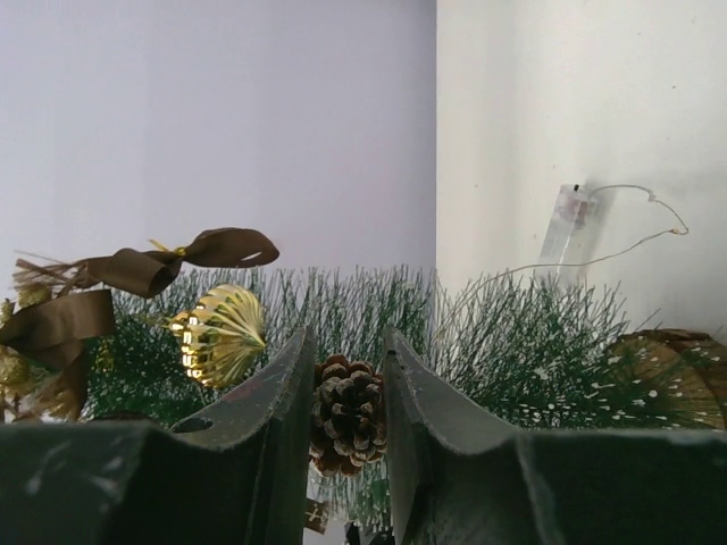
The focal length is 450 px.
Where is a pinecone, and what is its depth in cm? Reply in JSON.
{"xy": [349, 411], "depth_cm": 12.6}
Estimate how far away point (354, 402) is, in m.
0.127
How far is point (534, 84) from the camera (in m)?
0.388
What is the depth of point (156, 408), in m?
0.186
